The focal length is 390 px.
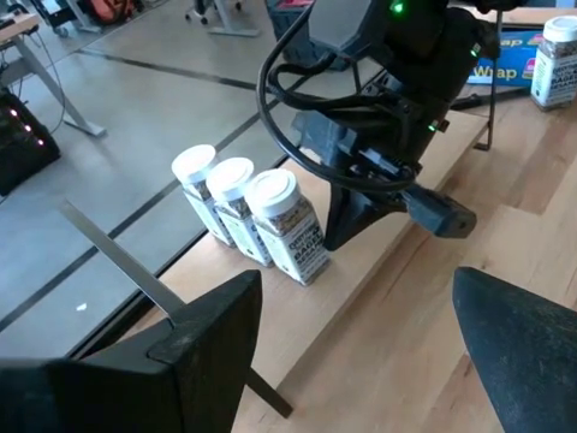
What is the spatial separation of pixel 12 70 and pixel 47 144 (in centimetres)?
55.9

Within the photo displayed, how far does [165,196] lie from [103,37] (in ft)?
11.53

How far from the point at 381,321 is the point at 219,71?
9.944ft

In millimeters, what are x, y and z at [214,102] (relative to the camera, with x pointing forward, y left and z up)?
(2697, 498, 773)

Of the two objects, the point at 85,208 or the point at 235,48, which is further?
the point at 235,48

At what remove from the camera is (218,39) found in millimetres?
3592

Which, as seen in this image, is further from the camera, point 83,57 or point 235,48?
point 83,57

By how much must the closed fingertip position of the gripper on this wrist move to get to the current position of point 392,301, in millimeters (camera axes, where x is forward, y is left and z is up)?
(271, -85, -64)

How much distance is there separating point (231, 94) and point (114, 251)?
260.1cm

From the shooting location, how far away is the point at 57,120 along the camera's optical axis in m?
3.19

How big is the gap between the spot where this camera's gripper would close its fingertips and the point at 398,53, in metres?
0.21

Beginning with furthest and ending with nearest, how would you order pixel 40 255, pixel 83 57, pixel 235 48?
pixel 83 57
pixel 235 48
pixel 40 255

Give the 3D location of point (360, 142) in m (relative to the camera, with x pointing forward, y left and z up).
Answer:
(0.253, -0.047, 0.048)

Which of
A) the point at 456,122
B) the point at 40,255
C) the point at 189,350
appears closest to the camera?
the point at 189,350

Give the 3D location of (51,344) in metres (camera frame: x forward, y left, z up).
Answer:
(1.610, 0.944, -0.511)

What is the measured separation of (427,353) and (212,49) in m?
3.59

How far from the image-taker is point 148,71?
138.29 inches

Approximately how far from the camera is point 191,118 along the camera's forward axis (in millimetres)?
2639

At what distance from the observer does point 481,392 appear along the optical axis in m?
0.30

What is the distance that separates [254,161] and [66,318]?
3.613ft

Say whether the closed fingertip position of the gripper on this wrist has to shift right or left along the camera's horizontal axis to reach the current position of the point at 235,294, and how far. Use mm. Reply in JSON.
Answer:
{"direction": "left", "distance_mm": 30}

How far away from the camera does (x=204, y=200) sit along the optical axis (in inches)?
15.13

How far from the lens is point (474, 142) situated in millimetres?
443

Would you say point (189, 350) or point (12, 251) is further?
point (12, 251)

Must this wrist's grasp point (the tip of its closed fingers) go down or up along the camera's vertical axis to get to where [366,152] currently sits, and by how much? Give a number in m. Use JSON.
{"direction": "up", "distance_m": 0.063}

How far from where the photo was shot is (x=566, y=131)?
0.46 metres

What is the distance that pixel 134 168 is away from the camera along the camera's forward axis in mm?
2396
